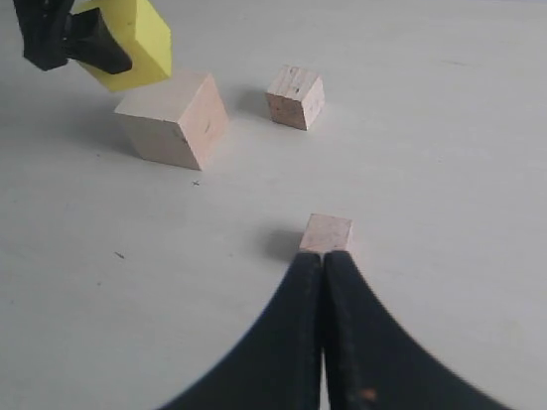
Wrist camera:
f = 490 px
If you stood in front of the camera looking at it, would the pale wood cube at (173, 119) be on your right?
yes
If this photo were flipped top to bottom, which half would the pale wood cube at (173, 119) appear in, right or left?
left
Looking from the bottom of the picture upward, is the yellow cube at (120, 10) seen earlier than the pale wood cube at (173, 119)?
no
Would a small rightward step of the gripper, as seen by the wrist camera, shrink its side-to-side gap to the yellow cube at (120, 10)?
no
